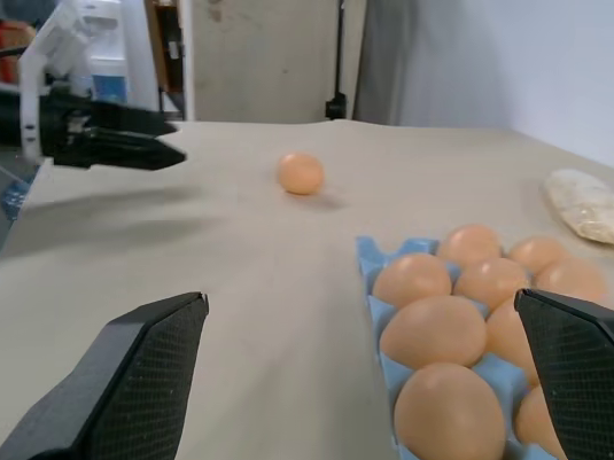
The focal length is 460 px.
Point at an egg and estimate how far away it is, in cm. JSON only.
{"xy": [448, 415], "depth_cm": 16.5}
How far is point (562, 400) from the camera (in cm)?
8.4
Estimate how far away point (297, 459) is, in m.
0.186
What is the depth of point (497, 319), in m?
0.227
